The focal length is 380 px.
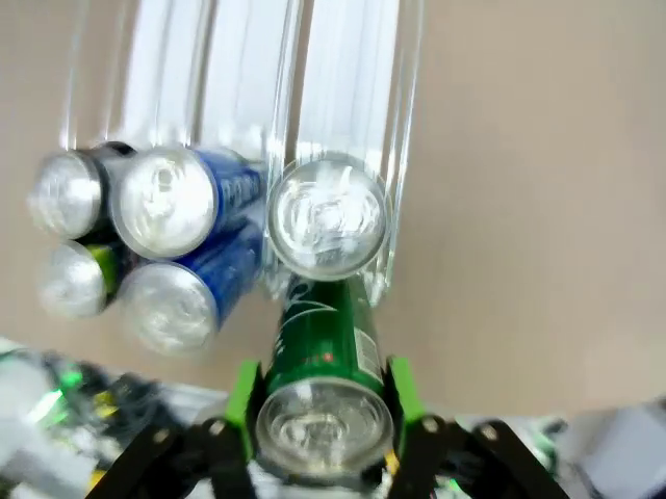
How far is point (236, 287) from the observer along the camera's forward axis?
0.210 meters

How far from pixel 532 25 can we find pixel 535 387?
0.350m

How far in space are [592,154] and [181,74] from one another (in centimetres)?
36.0

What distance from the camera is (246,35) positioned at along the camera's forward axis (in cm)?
25.3

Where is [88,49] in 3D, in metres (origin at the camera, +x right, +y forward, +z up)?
(-0.225, 0.256, 0.193)

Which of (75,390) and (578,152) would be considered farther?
(75,390)

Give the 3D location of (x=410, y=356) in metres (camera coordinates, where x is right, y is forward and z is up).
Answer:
(0.069, 0.333, -0.088)

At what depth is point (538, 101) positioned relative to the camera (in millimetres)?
267

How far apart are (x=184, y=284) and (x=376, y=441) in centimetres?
10.8

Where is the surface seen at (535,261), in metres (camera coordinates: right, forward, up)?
(0.179, 0.306, -0.002)

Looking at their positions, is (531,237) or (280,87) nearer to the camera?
(280,87)

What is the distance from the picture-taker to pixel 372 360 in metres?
0.133

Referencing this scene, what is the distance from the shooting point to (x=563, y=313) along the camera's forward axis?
0.320 metres

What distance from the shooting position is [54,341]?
0.341 metres

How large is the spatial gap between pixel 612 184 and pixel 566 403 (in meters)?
0.243

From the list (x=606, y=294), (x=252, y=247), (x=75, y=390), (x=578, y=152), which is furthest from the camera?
(x=75, y=390)

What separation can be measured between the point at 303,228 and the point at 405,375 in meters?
0.071

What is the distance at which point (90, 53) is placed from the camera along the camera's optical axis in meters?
0.258

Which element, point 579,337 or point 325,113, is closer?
point 325,113

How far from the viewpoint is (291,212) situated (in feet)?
0.504

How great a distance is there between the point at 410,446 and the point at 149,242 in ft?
0.445

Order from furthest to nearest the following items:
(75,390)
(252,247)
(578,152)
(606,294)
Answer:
1. (75,390)
2. (606,294)
3. (578,152)
4. (252,247)

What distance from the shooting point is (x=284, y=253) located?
158 millimetres
